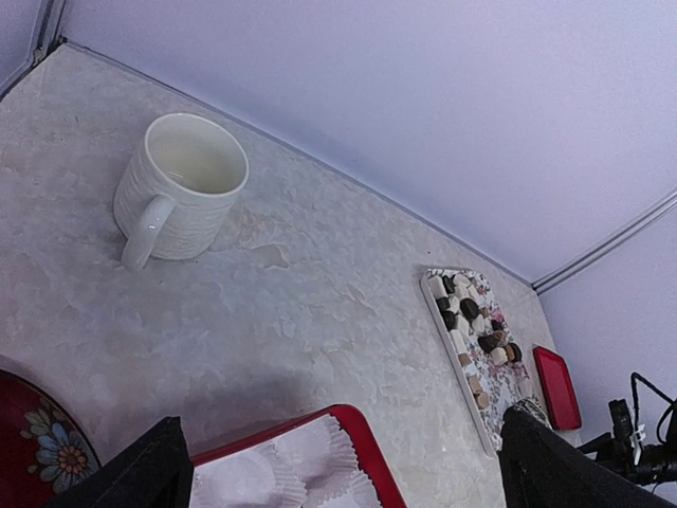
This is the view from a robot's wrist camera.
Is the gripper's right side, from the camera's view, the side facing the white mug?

no

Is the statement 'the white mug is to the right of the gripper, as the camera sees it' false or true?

false

